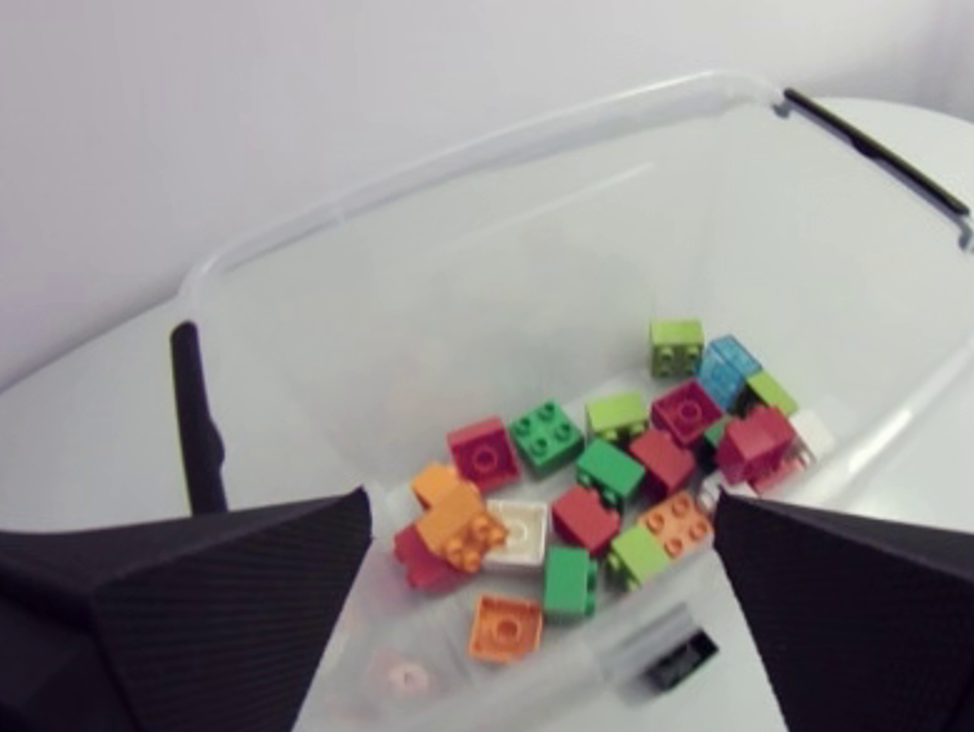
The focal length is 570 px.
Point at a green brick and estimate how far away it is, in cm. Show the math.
Position in the image: (545, 435)
Edges: (520, 455), (570, 422)
Apparent span = √((570 - 520)² + (455 - 422)²) = 60 px
True span ≈ 3.3 cm
Depth = focal length × true span / apparent span = 570 × 3.3 / 60 = 31.4 cm
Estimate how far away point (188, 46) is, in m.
0.311
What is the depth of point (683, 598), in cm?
11.3
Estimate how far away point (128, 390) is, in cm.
38.2
